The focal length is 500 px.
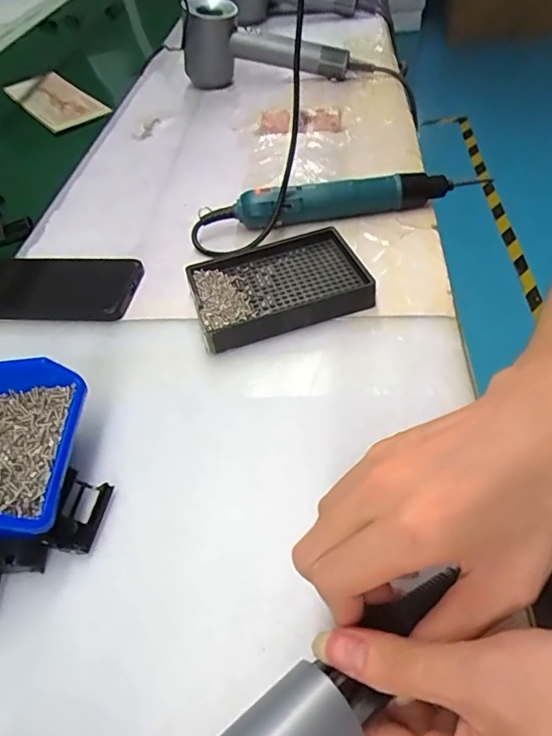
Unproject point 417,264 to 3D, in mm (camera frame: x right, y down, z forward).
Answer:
(125, -91, 443)

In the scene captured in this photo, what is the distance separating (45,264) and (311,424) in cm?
31.7

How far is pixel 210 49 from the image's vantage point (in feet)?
2.519

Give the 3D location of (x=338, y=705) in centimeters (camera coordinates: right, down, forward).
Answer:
(2.4, 13.0, 19.4)

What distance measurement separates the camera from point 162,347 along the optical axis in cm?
40.2

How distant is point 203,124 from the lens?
0.742 meters

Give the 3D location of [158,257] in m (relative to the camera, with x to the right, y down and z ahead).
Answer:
(-0.114, -0.108, 0.489)

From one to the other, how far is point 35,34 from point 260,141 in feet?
4.115

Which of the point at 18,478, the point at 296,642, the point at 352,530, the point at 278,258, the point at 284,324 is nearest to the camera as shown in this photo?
the point at 352,530

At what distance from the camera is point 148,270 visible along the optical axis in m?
0.467

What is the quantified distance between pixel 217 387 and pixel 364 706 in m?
0.223

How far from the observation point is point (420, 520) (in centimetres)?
17.8

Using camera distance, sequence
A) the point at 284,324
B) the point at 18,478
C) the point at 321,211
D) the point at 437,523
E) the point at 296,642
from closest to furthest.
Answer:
1. the point at 437,523
2. the point at 296,642
3. the point at 18,478
4. the point at 284,324
5. the point at 321,211

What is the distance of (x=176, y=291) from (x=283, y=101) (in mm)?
509

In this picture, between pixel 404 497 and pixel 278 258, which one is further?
pixel 278 258

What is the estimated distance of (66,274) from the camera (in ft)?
1.607

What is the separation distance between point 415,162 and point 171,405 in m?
0.413

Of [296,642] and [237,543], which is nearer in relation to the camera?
[296,642]

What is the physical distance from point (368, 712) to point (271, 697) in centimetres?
3.9

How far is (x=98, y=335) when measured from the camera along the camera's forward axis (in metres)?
0.414

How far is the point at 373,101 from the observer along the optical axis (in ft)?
2.351

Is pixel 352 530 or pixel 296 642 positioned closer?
pixel 352 530

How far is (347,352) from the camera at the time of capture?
0.374 m
